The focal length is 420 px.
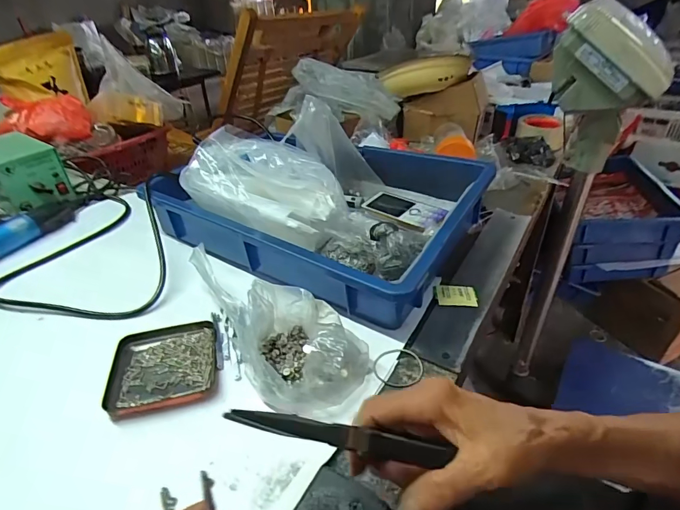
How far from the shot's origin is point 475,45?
150.5 centimetres

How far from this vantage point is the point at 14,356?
0.460 meters

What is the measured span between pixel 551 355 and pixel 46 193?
4.882ft

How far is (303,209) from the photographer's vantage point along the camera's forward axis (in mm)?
524

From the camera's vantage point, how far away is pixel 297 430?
0.676ft

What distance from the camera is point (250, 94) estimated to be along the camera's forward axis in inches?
60.69

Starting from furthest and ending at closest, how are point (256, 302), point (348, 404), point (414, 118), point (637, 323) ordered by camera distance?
point (637, 323)
point (414, 118)
point (256, 302)
point (348, 404)

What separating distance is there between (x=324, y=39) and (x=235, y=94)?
42.2cm

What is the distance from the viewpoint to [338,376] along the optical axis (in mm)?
375

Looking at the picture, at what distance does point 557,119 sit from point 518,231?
0.449m

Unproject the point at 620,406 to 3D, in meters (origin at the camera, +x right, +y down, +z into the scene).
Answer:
(0.701, 0.377, 1.039)

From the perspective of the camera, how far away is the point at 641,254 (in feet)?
3.723

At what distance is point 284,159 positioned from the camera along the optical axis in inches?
20.37

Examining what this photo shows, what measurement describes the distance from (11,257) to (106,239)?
0.133 metres

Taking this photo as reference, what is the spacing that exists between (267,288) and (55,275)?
1.200 ft

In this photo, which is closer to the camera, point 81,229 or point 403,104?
point 81,229

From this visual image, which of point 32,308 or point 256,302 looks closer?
point 256,302

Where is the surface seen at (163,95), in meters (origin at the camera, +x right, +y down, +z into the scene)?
(-0.475, -0.429, 1.122)

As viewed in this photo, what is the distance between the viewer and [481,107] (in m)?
0.890

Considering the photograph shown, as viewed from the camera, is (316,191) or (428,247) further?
(316,191)

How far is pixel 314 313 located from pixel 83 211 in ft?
1.688

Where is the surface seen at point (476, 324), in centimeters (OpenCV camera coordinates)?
(14.4, 7.3, 43.8)

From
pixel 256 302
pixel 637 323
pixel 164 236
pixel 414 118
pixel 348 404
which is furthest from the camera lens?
pixel 637 323
